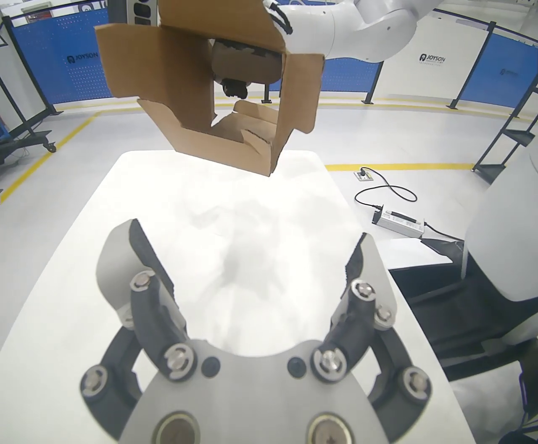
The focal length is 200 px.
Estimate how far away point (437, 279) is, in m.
0.619
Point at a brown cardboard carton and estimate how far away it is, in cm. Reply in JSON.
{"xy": [163, 65], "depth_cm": 12.4}
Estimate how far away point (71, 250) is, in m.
0.347
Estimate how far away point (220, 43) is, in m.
0.133
